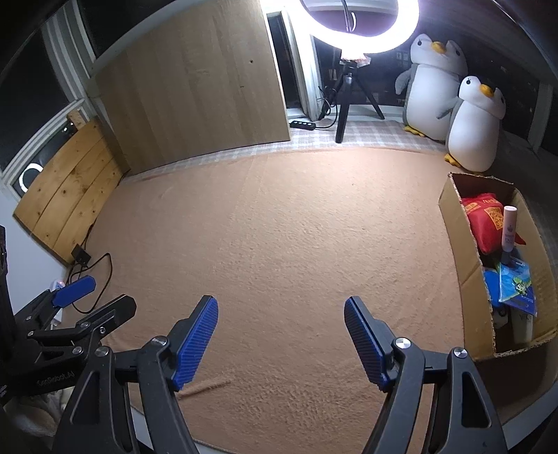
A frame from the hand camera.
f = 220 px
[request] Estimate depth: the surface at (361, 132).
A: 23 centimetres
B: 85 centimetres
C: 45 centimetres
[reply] C
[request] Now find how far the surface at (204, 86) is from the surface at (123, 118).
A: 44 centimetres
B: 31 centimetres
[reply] B
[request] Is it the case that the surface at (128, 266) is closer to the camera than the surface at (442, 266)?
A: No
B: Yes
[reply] A
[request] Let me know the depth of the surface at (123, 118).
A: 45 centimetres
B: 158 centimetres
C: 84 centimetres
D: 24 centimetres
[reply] A
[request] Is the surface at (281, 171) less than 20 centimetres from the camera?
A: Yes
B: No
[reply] B
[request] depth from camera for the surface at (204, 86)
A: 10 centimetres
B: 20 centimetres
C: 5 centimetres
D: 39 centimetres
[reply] D
